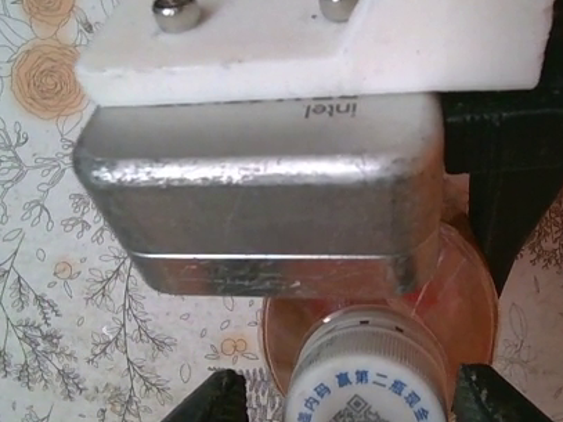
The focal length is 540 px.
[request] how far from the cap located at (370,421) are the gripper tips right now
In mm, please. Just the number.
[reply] 7
